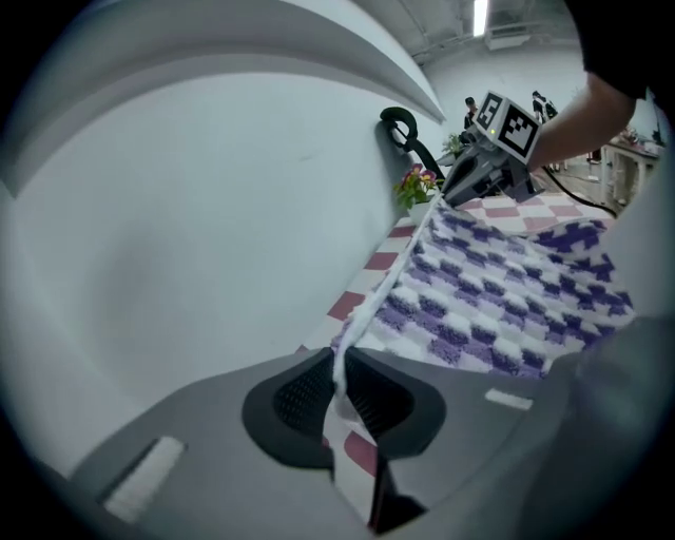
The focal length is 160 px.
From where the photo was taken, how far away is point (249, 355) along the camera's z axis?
240mm

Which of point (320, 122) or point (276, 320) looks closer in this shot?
point (276, 320)

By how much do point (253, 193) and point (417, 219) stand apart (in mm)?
395

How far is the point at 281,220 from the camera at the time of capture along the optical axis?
289 mm

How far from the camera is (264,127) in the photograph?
251 millimetres

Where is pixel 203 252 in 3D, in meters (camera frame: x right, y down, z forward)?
(-0.207, -0.024, 0.201)

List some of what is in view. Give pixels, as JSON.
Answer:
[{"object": "towel", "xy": [506, 305]}]

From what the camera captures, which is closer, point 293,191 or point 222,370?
point 222,370

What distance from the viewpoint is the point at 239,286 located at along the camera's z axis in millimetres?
239

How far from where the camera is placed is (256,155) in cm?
25.0

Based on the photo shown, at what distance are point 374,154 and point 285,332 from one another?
0.643 m

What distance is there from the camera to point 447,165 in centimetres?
106.8

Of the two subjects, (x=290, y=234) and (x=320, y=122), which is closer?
(x=290, y=234)

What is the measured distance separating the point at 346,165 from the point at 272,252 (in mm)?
335

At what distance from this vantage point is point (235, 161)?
0.225 metres

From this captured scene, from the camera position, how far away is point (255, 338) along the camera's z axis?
9.89 inches

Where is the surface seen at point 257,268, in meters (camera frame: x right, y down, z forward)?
(-0.139, 0.000, 0.260)

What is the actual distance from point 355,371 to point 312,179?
374 millimetres
